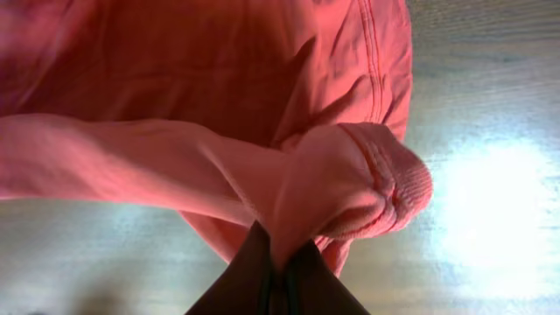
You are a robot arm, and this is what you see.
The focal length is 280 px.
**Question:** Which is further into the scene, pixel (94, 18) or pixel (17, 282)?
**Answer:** pixel (17, 282)

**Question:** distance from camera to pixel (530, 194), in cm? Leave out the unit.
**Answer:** 24.4

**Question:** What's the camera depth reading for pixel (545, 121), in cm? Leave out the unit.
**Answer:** 22.0

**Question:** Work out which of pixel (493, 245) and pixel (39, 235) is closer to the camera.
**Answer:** pixel (493, 245)

